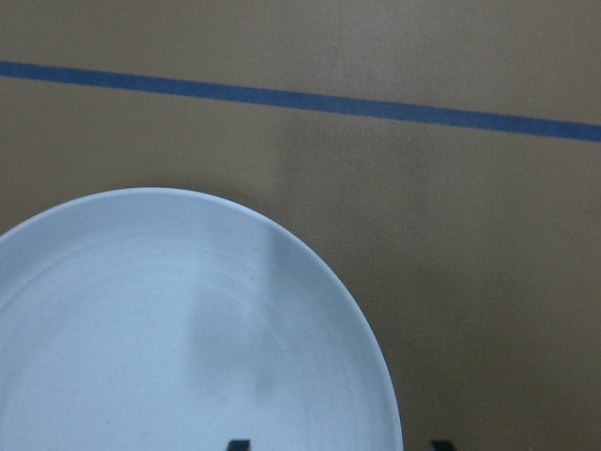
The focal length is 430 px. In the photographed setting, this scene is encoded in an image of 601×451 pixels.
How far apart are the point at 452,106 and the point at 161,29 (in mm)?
178

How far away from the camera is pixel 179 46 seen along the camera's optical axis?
0.850ft

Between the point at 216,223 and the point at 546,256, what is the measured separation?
0.166 meters

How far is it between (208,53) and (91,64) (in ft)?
0.234

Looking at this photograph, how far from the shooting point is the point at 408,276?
220 mm

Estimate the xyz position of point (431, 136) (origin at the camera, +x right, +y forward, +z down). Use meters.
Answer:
(0.071, 0.237, -0.048)

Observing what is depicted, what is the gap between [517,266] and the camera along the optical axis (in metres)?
0.219

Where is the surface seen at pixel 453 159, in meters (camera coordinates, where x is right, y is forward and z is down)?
(0.081, 0.234, -0.035)

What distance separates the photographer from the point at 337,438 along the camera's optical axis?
0.196 m

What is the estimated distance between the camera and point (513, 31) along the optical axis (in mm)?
250

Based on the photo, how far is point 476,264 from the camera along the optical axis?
22.0cm

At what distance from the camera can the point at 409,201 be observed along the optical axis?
22.9cm

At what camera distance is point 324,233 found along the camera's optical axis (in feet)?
0.749

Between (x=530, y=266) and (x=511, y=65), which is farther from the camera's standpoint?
(x=511, y=65)

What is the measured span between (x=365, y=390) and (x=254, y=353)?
5.7 cm

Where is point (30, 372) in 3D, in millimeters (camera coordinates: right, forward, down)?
(-134, 213, 73)

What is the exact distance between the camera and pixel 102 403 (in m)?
0.210

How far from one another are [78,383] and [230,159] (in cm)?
13.7

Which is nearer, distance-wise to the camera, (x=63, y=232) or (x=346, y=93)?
(x=63, y=232)

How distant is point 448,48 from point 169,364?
0.229 metres
